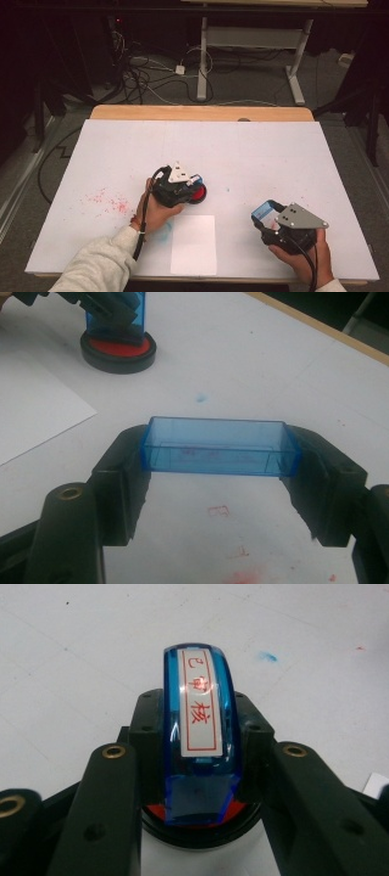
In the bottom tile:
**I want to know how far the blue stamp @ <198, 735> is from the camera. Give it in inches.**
3

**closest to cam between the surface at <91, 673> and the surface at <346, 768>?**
surface at <346, 768>

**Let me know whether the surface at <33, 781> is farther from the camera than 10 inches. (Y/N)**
N.

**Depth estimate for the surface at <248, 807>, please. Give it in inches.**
4

